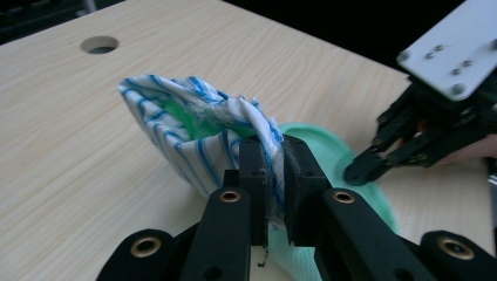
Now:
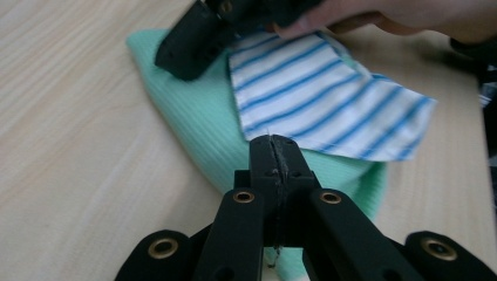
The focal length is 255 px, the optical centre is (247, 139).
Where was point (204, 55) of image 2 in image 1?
moved
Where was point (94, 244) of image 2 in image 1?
hidden
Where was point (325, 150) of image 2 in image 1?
hidden
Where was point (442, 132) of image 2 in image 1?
[453, 225]
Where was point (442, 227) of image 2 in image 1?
out of view
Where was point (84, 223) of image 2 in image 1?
hidden
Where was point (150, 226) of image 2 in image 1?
hidden
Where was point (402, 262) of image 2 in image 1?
on the gripper
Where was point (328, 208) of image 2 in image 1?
on the gripper
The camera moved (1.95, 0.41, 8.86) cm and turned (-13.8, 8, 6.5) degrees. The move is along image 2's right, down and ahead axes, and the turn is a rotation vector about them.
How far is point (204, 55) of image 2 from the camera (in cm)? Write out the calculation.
In image 1: it moved, so can't triangulate
Depth by eye ≈ 13.0 cm
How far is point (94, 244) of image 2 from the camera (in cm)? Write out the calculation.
In image 1: hidden, so can't triangulate
Depth by eye ≈ 11.8 cm
